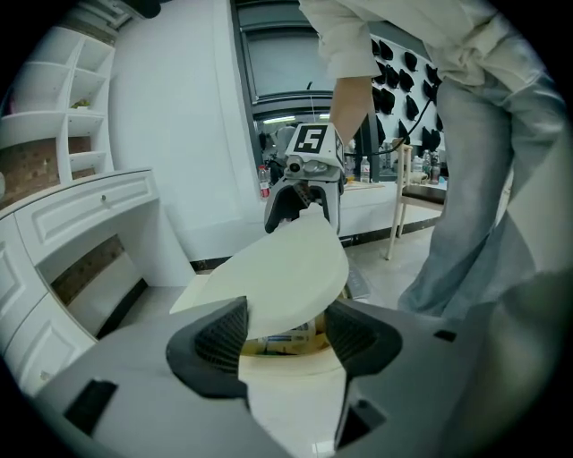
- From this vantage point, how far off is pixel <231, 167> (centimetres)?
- Approximately 65.9 centimetres.
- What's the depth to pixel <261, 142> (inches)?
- Approximately 35.9 inches.
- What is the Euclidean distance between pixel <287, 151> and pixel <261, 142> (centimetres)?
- Approximately 88.4 centimetres.
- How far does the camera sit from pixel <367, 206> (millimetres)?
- Approximately 785 millimetres.
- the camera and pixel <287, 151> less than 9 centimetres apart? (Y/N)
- N.
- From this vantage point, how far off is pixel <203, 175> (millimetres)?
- Approximately 661 millimetres.
